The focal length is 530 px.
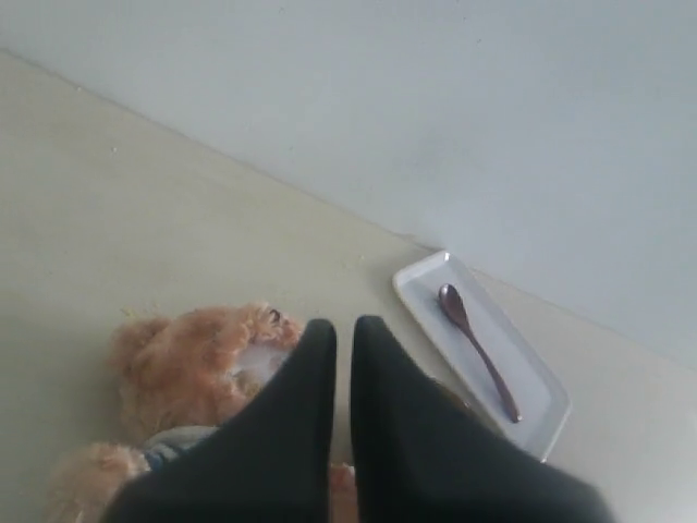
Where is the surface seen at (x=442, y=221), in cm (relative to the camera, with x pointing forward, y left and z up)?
(77.1, -13.9, 2.2)

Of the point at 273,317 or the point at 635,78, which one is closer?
the point at 273,317

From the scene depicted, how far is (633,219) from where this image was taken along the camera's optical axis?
2.588 ft

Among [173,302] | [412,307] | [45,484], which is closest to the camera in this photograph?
[45,484]

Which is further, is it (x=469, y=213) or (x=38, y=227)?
(x=469, y=213)

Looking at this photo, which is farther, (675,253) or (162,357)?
(675,253)

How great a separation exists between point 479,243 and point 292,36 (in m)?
0.433

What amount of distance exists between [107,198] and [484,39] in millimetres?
402

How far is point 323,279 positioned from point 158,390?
29.7cm

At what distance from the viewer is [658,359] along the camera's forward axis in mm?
1112

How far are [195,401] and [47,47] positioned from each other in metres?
0.404

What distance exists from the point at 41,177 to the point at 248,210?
210 mm

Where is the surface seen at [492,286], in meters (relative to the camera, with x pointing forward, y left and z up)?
(0.866, -0.236, -0.078)

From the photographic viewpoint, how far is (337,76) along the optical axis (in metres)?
0.575

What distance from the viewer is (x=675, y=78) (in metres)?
0.605

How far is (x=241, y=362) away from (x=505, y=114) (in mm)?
445

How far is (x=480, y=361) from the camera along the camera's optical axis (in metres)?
0.699

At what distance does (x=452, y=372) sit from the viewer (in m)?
0.644

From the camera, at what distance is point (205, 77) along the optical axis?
0.564 meters

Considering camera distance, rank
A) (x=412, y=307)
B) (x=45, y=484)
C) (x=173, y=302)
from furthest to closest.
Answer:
1. (x=412, y=307)
2. (x=173, y=302)
3. (x=45, y=484)

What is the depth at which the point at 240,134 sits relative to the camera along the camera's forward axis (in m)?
0.625

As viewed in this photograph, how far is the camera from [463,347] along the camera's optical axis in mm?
695

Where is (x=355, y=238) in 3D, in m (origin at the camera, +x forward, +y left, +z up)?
(0.712, -0.012, -0.001)
